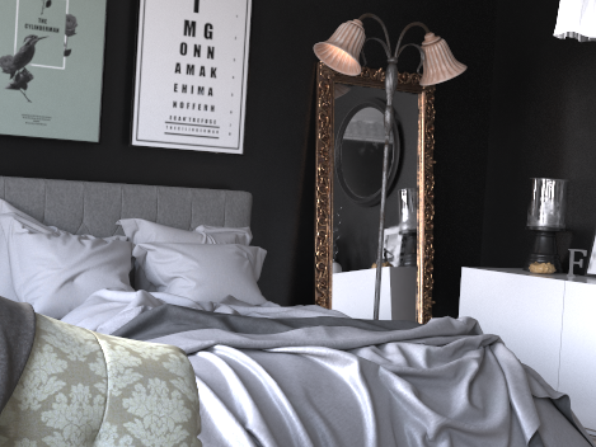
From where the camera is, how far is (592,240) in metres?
7.33

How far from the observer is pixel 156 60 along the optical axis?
673 centimetres

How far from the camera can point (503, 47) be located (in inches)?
322

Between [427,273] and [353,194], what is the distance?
0.82 metres

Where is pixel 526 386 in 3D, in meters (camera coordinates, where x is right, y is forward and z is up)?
(0.97, 4.75, -0.69)

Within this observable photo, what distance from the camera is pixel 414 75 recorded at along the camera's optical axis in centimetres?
782

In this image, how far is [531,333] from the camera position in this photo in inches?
273

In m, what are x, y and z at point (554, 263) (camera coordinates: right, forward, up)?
(1.70, 7.43, -0.26)

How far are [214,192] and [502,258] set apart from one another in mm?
2382

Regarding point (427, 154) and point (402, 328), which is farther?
point (427, 154)

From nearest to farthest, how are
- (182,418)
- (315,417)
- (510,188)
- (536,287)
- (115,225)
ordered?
1. (182,418)
2. (315,417)
3. (115,225)
4. (536,287)
5. (510,188)

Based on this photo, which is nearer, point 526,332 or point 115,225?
point 115,225

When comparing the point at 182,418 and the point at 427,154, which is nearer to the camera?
the point at 182,418

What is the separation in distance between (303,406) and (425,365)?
0.73 meters

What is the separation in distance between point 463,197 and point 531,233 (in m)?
0.59

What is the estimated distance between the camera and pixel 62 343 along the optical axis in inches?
91.4

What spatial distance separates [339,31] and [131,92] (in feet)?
4.22

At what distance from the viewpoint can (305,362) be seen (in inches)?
174

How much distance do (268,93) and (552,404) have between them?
3099mm

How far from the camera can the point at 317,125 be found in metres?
7.37

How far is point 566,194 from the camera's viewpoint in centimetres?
745

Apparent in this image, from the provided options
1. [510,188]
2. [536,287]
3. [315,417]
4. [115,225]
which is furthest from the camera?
[510,188]

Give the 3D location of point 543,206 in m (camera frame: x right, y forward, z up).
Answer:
(1.62, 7.41, 0.11)
